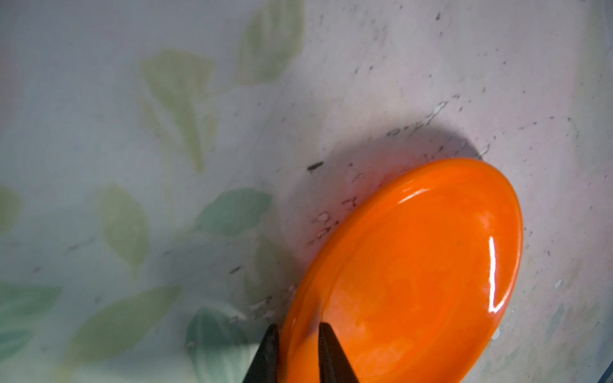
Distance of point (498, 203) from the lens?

11.2 centimeters

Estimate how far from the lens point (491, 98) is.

10.9 centimeters

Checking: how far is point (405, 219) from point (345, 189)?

3.5 centimeters

